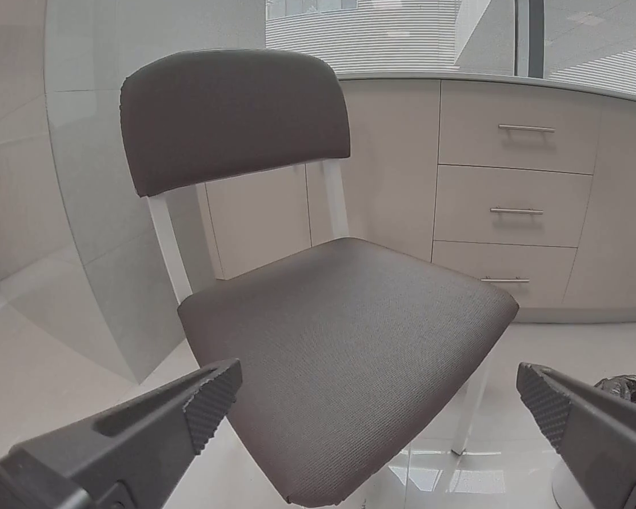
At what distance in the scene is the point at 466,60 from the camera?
941 mm

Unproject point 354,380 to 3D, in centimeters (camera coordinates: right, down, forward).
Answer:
(3.2, 12.3, 27.8)

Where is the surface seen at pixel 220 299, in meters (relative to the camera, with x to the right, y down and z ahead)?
(-0.144, 0.066, 0.439)

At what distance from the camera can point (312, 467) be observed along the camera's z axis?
204 millimetres

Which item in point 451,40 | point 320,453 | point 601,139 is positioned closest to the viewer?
point 320,453

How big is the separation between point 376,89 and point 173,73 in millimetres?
515

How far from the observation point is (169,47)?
73.8 centimetres

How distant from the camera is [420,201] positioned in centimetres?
77.8

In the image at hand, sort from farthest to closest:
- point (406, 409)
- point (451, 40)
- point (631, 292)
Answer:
point (451, 40) > point (631, 292) > point (406, 409)

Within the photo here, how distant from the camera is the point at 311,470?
7.93 inches

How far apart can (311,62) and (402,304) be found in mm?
443

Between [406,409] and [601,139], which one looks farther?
[601,139]

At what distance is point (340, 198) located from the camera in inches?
24.46

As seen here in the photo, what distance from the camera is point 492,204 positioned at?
0.71 m

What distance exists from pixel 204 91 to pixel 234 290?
11.63 inches

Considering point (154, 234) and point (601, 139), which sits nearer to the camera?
point (601, 139)

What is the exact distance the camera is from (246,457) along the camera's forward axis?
63.2 cm

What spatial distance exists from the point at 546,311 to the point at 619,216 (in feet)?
1.34

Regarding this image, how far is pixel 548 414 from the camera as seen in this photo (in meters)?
0.07

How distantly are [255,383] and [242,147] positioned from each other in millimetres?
332

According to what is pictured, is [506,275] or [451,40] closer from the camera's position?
[506,275]

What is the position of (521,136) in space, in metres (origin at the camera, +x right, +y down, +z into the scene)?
(0.511, -0.297, 0.602)
